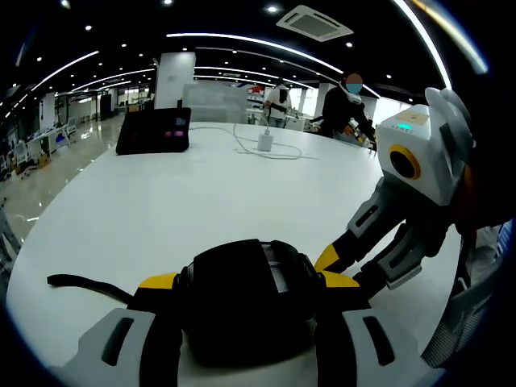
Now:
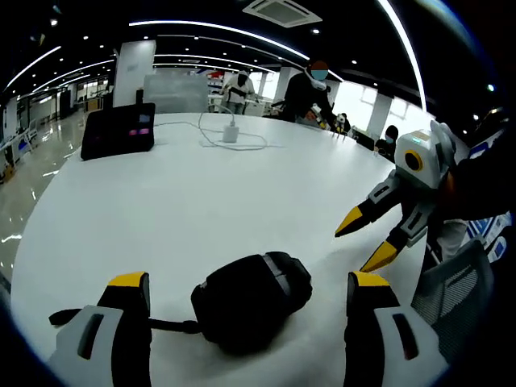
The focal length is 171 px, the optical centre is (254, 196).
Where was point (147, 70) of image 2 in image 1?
[187, 80]
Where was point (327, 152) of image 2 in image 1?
[363, 168]
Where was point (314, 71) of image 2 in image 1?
[348, 84]
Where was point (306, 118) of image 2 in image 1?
[344, 133]
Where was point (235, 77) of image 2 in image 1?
[275, 93]
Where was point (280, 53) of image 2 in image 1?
[317, 68]
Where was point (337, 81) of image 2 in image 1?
[374, 98]
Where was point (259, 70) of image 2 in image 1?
[298, 86]
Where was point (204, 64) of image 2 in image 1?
[244, 78]
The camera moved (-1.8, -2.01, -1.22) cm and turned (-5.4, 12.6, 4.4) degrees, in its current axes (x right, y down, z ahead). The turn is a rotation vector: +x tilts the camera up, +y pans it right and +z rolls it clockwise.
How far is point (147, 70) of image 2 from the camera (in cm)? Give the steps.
Same point in image 1: (187, 80)
Lens distortion: too large to triangulate
Depth ≈ 290.3 cm
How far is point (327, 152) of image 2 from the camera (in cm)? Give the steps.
Same point in image 1: (363, 168)
Lens distortion: too large to triangulate
Depth ≈ 74.5 cm
